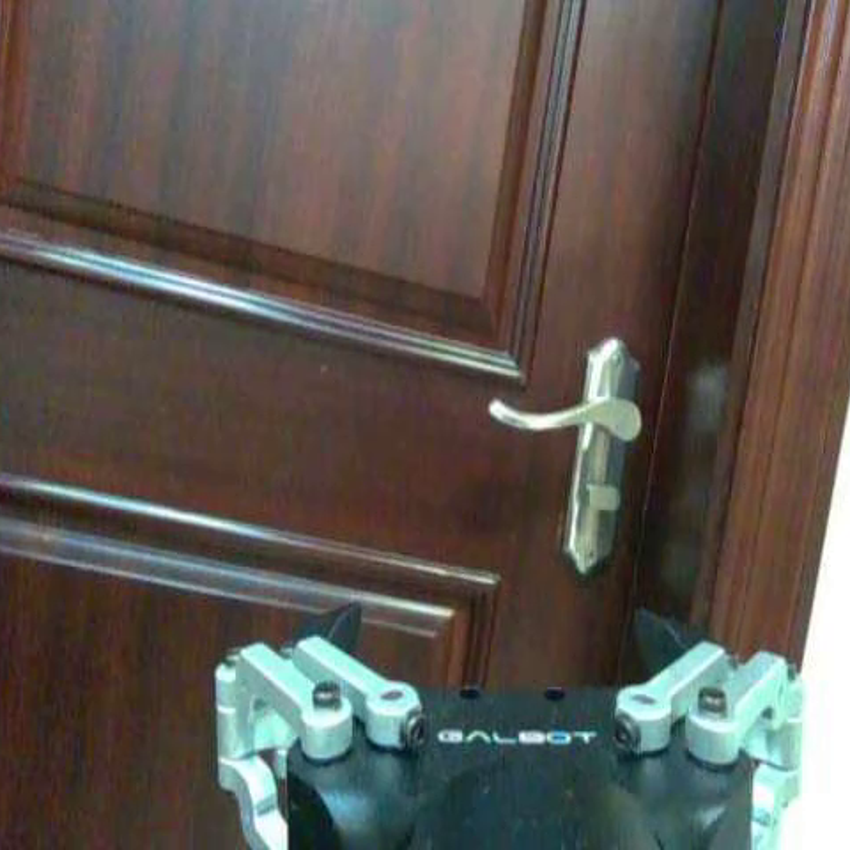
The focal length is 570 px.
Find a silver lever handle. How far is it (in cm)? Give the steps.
Position in the image: (613, 415)
Edges: (498, 420), (640, 420)
Span in the image = 640 − 498 = 142 px
Actual span ≈ 10.8 cm
Depth = focal length × actual span / span in the image = 570 × 10.8 / 142 = 43.4 cm
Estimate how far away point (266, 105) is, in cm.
43.3
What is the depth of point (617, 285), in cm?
47.1
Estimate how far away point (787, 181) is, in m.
0.374
